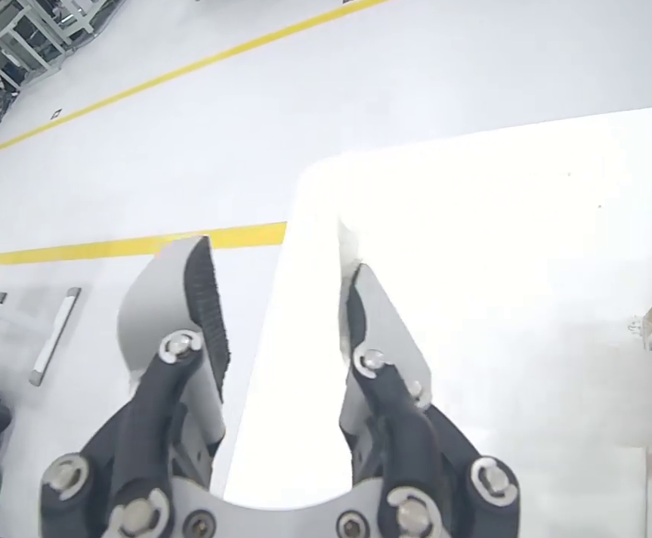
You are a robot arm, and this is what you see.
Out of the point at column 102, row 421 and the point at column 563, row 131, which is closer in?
The point at column 563, row 131.

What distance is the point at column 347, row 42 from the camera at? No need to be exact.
71 inches.

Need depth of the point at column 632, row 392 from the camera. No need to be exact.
13 inches.

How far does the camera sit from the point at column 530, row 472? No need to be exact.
13 inches.

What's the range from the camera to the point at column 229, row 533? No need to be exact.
2 inches.

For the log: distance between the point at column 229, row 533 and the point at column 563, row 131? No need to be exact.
23 inches.

